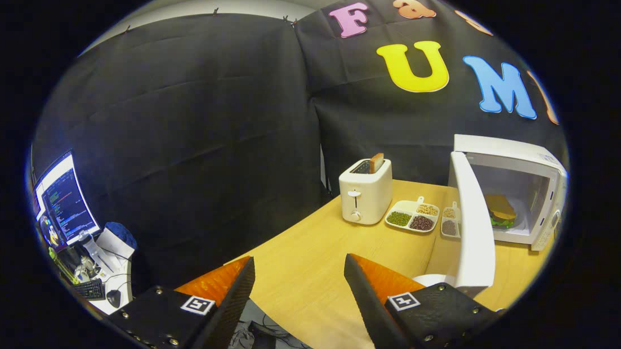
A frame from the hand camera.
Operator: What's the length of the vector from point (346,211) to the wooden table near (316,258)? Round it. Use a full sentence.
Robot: The distance separating point (346,211) and the wooden table near (316,258) is roughly 19cm.
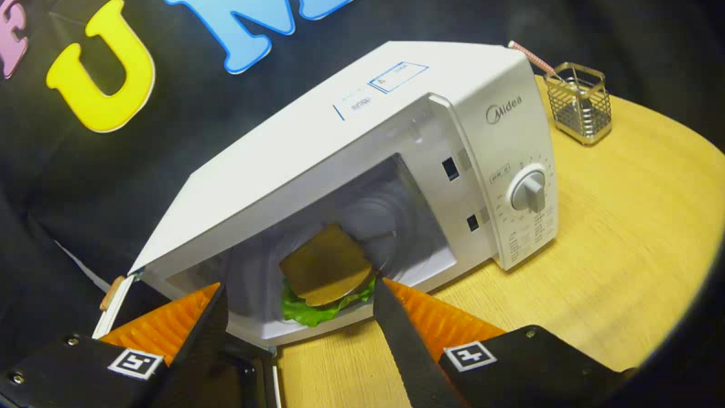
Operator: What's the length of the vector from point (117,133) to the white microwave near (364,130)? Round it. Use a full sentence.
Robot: The distance separating point (117,133) and the white microwave near (364,130) is roughly 67cm.
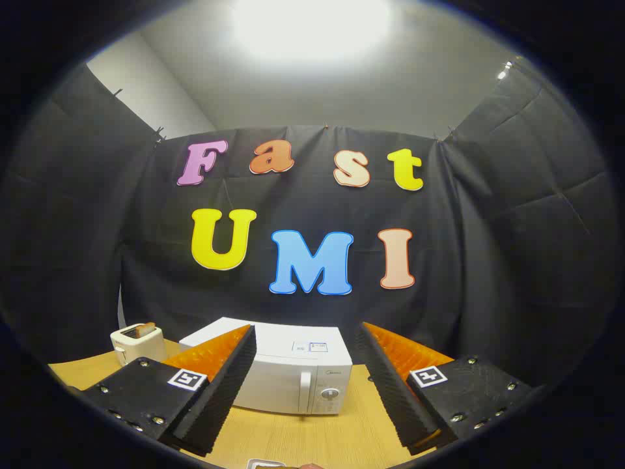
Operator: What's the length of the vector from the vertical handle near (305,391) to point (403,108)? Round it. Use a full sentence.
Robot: The distance separating the vertical handle near (305,391) and point (403,108) is roughly 288cm.
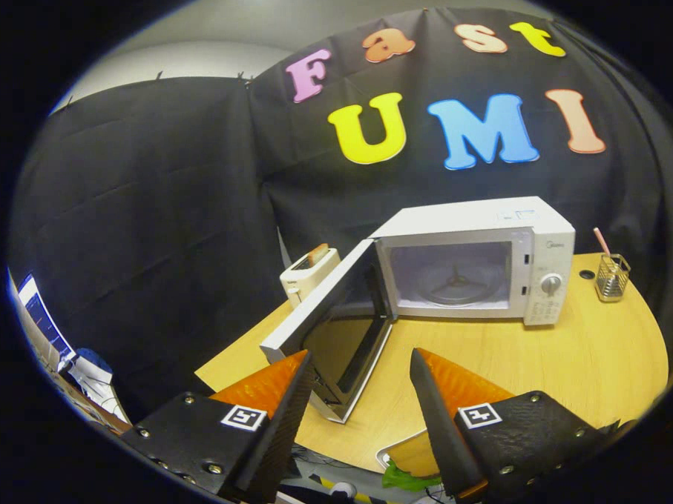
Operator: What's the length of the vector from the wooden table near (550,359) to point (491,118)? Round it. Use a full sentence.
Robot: The distance separating the wooden table near (550,359) and point (491,118) is roughly 81cm.
